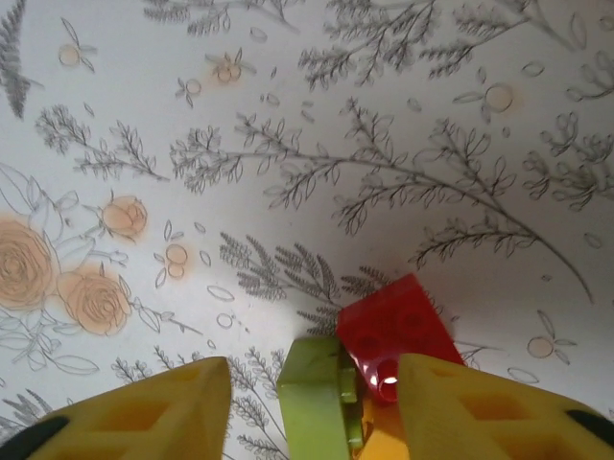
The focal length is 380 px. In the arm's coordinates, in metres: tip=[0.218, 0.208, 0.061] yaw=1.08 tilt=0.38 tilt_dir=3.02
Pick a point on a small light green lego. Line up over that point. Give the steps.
Small light green lego: pixel (317, 382)
Spot straight below the gripper: (331, 312)
Offset right in the image: about -0.001 m
Offset up in the image: about -0.013 m
Image right, in the arm's axes = (cos(yaw), sin(yaw)) = (cos(1.08), sin(1.08)) = (0.471, 0.882)
Image up, in the arm's axes = (-sin(yaw), cos(yaw)) = (-0.882, 0.471)
Move = offset right * image right + offset up * image up = -0.001 * (0.471, 0.882) + (-0.013) * (-0.882, 0.471) = (0.011, -0.007) m
Goal = tip + move = (0.218, 0.208) + (0.011, -0.007) = (0.229, 0.201) m
Distance to move = sqrt(0.011^2 + (-0.007)^2) = 0.013 m
Lined up already (within 0.02 m)? 0.013 < 0.02, so yes
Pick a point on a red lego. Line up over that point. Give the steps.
Red lego: pixel (393, 323)
Spot straight below the gripper: (331, 312)
Offset right in the image: about 0.022 m
Offset up in the image: about 0.003 m
Image right, in the arm's axes = (cos(yaw), sin(yaw)) = (cos(1.08), sin(1.08)) = (0.471, 0.882)
Image up, in the arm's axes = (-sin(yaw), cos(yaw)) = (-0.882, 0.471)
Move = offset right * image right + offset up * image up = 0.022 * (0.471, 0.882) + 0.003 * (-0.882, 0.471) = (0.008, 0.021) m
Goal = tip + move = (0.218, 0.208) + (0.008, 0.021) = (0.226, 0.229) m
Distance to move = sqrt(0.008^2 + 0.021^2) = 0.022 m
Lined up already (within 0.02 m)? 0.022 >= 0.02, so no
